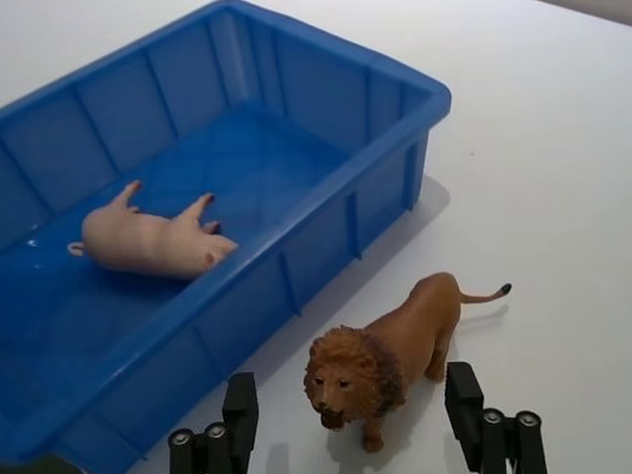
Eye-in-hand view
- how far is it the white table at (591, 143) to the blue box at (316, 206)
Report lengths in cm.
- That's roughly 22.0 cm.
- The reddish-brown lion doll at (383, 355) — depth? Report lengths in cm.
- Looks like 16.7 cm.
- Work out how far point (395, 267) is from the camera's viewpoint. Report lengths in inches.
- Point (395, 267) sits about 10.5 in away.
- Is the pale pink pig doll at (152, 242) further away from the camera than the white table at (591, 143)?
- no
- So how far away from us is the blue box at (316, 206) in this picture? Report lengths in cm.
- Close to 20.2 cm.
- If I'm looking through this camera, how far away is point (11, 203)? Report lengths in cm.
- Approximately 28.1 cm.
